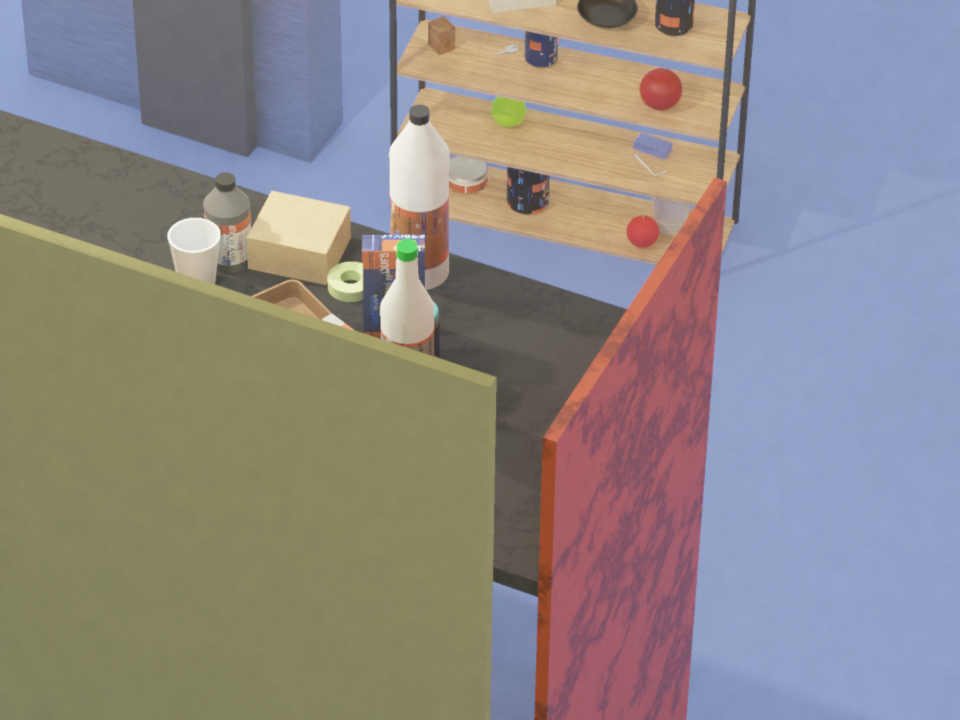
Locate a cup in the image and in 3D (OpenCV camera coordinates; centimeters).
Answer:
(195,248), at (-42.9, -16.8, 524.7)

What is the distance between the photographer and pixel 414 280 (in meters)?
4.894

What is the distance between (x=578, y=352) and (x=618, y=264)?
151.7 cm

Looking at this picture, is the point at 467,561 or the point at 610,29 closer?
the point at 467,561

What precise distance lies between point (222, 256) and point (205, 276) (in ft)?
0.190

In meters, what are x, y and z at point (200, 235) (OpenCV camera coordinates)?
(-0.420, -0.187, 5.233)

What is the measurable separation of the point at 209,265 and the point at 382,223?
61.33 inches

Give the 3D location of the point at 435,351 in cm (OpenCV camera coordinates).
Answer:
(-6.5, -1.2, 507.5)

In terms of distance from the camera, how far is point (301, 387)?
14.471ft

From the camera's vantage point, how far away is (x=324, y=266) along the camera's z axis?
5230 millimetres

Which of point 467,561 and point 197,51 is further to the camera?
point 197,51

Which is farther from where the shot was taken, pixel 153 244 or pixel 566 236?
pixel 566 236

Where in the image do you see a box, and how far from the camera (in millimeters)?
[298, 237], 5238 millimeters

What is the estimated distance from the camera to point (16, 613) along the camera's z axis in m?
4.995

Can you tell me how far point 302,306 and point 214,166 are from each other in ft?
5.538

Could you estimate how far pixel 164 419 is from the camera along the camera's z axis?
179.97 inches

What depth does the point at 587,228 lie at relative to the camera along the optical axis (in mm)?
6718

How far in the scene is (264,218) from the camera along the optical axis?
5270 mm

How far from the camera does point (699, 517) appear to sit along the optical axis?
5.444 meters
